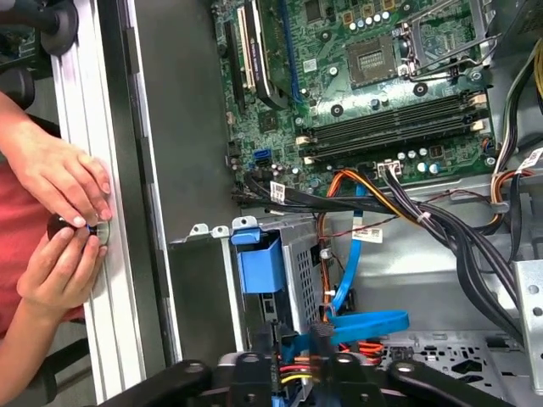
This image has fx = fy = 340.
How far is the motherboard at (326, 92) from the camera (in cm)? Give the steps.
Actual size ≈ 25.1 cm
Endpoints: (225, 101), (488, 79)
Size in the image = √((488 − 225)² + (101 − 79)²) = 264 px
Distance = focal length × actual size / size in the image = 340 × 25.1 / 264 = 32.3 cm
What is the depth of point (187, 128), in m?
0.285
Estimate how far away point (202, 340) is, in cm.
27.0
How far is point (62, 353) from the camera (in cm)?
80.1
